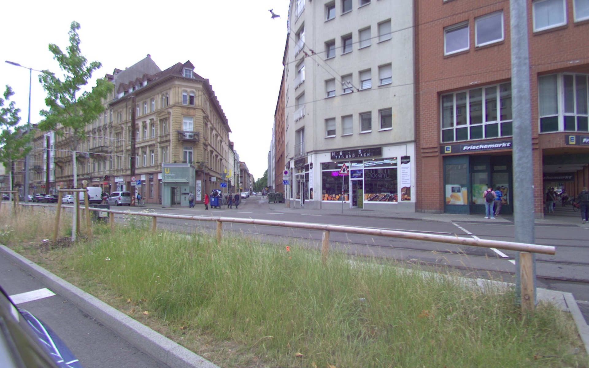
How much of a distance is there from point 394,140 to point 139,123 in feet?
123

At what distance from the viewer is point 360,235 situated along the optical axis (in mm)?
10320

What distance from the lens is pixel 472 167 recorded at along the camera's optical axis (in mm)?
18705

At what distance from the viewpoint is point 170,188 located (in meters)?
32.0

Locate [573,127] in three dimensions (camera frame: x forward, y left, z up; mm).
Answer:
(15554, -14432, 2745)

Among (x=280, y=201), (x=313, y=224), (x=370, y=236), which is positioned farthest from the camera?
(x=280, y=201)

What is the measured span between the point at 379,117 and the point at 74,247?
749 inches

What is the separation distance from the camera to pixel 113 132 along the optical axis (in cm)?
4927

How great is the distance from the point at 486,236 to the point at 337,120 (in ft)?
47.1

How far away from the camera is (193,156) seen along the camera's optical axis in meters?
38.5

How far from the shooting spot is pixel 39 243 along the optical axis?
27.8ft

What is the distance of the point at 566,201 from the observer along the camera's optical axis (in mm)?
29861

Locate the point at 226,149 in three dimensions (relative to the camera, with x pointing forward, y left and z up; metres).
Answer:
(68.67, 14.32, 7.22)

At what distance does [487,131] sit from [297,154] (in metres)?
14.8

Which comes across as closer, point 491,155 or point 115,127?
point 491,155

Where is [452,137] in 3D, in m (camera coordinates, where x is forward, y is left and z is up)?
(18.64, -9.88, 2.68)

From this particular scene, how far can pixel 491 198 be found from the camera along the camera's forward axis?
15.9 metres

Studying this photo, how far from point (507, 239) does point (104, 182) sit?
186ft

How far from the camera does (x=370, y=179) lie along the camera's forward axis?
27889 millimetres

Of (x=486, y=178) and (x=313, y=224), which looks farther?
(x=486, y=178)

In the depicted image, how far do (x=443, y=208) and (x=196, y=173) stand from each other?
29.2 meters

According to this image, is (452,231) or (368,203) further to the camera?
(368,203)

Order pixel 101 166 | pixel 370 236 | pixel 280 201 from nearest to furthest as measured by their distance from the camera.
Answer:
pixel 370 236 < pixel 280 201 < pixel 101 166
